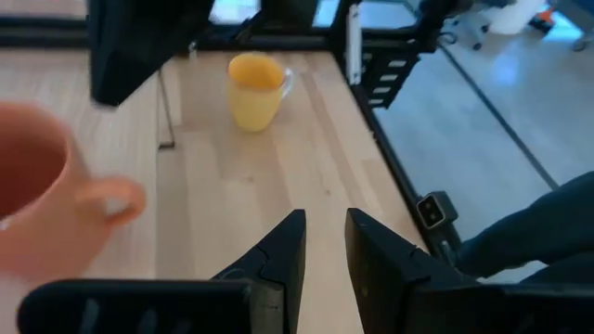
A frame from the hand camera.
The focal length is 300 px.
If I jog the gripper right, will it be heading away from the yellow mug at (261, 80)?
yes
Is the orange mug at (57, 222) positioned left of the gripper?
yes
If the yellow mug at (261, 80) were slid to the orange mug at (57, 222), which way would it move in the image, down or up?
down
